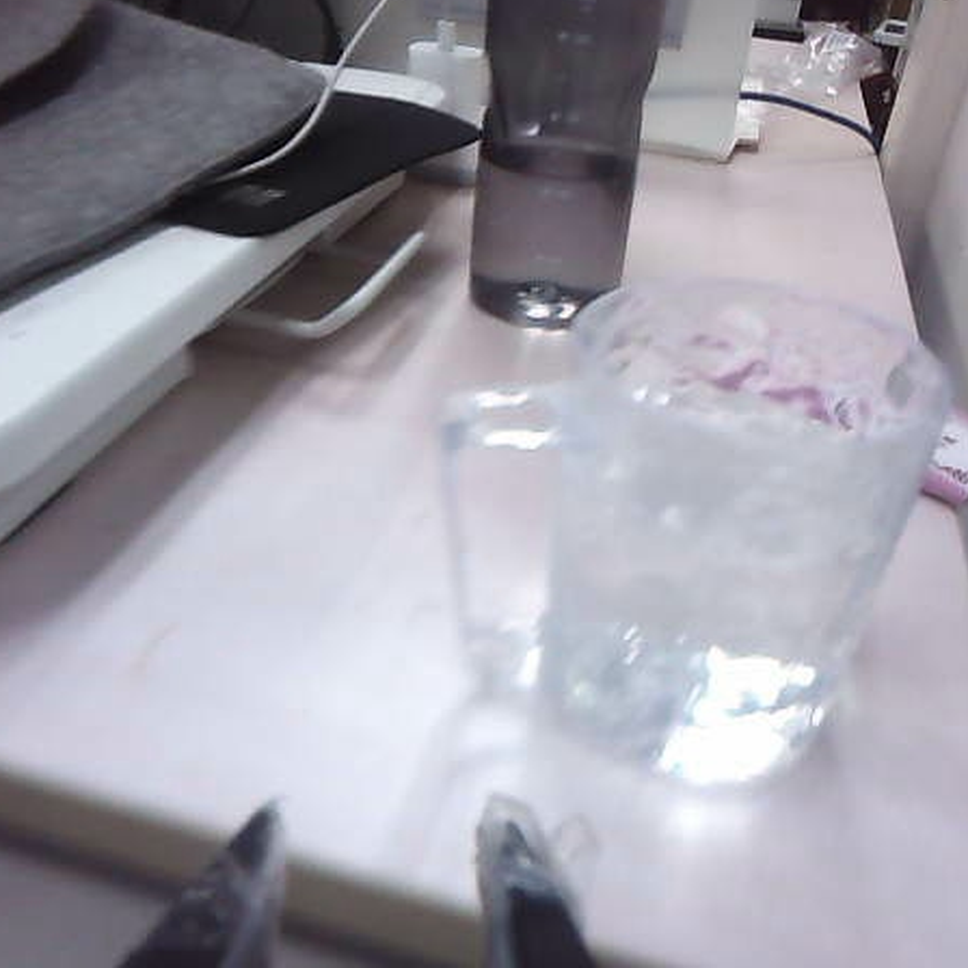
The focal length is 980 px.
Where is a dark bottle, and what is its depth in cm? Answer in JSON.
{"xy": [575, 1], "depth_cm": 36.4}
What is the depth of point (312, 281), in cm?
45.2
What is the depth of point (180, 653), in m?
0.254
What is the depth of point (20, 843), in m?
0.230
